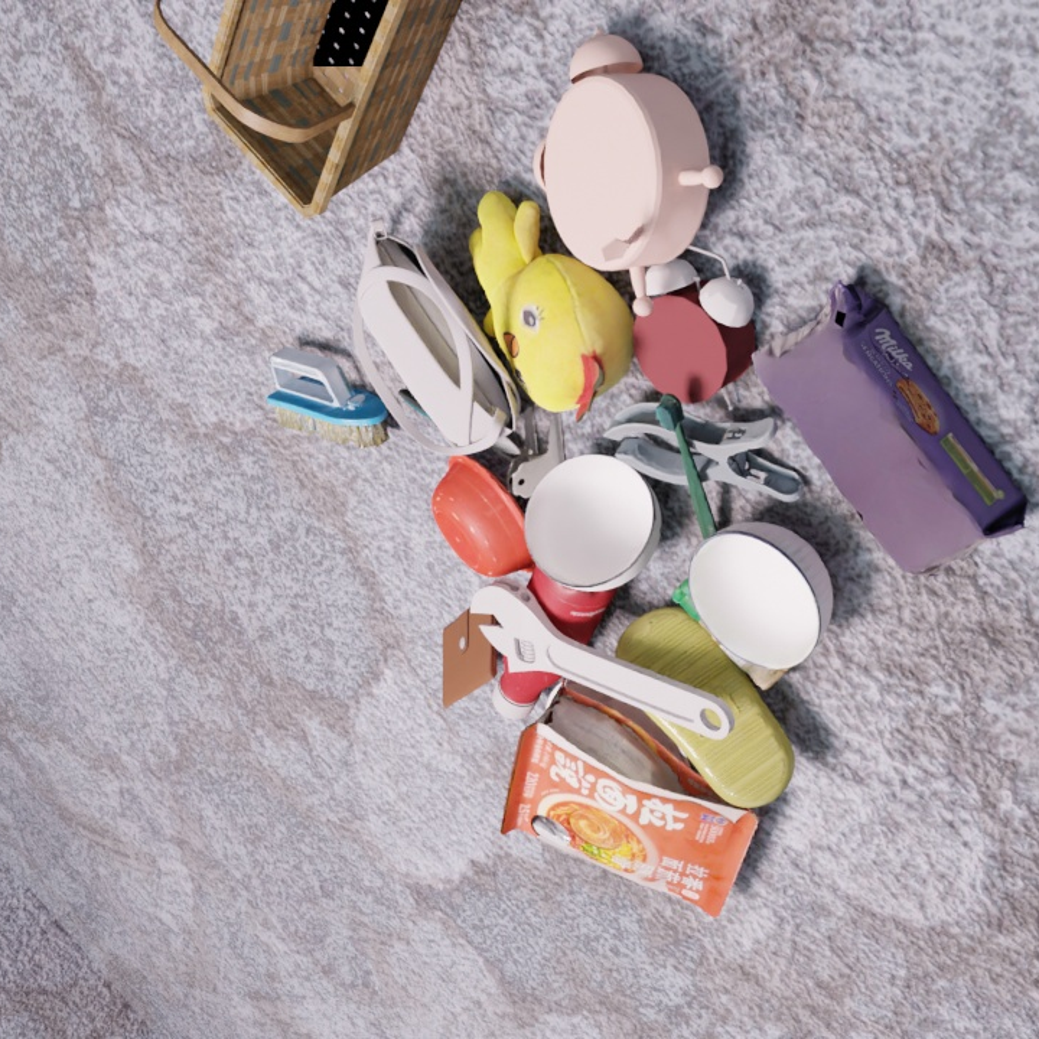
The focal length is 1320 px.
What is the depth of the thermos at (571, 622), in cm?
122.0
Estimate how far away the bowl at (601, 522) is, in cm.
109.9
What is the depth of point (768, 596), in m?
0.993
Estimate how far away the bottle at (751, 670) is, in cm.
108.4
